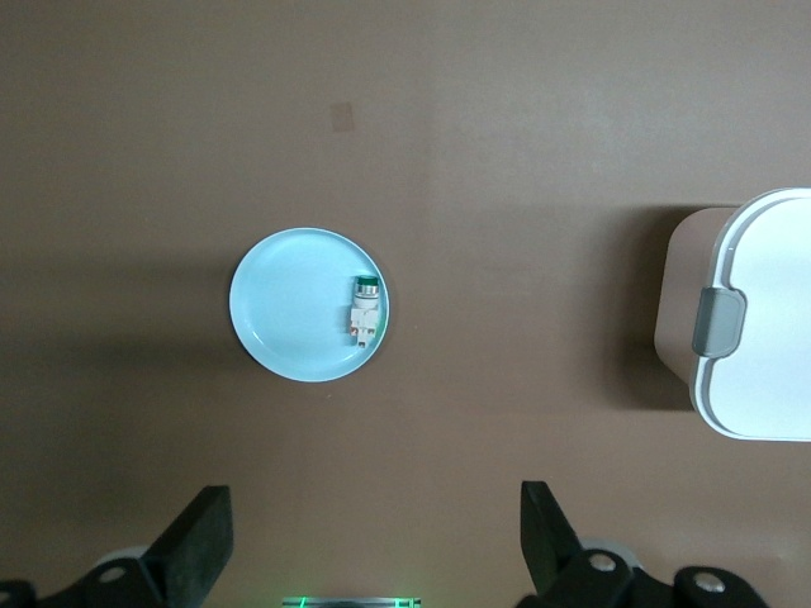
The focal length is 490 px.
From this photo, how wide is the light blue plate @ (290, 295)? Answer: 7.3 inches
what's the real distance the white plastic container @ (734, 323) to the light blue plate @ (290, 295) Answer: 18.0 inches
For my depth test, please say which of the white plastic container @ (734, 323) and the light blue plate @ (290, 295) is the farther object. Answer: the light blue plate
